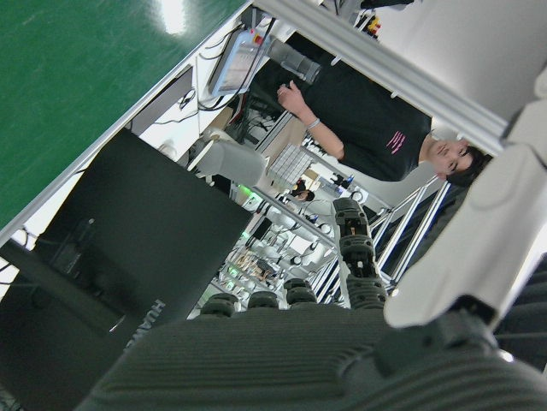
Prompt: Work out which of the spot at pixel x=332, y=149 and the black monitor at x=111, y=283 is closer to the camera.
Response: The black monitor at x=111, y=283 is closest.

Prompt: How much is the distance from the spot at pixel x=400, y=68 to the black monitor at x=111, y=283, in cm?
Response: I'd say 65.0 centimetres.

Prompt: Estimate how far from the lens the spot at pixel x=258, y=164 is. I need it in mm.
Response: Maybe 2211 millimetres.

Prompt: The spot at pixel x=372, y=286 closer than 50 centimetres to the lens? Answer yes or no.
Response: Yes.

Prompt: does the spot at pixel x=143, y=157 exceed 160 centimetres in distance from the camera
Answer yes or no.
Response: No.

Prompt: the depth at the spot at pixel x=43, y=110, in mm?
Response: Its depth is about 292 millimetres.

